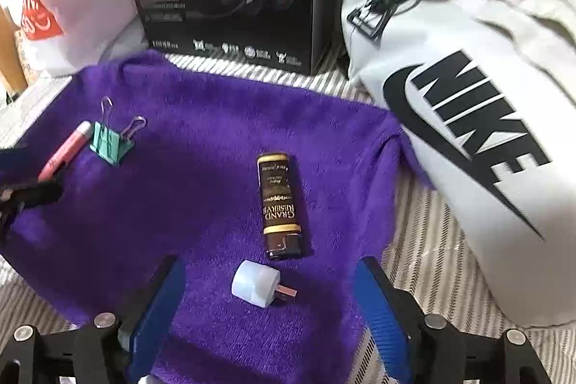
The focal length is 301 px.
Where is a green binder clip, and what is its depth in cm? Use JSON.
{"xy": [112, 143], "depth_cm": 22.9}
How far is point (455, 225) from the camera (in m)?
0.190
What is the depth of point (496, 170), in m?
0.127
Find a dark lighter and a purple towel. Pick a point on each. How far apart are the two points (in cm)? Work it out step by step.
Dark lighter: pixel (279, 212), depth ≈ 19.0 cm
Purple towel: pixel (191, 203), depth ≈ 21.0 cm
Difference in the image plane ≈ 6.2 cm
Depth difference = 21.0 − 19.0 = 2.0 cm
Distance = √(difference in the image plane² + depth difference²) = √(6.2² + 2.0²) = 6.5 cm
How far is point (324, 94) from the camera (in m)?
0.215
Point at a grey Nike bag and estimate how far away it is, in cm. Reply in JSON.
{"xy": [497, 124], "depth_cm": 12.2}
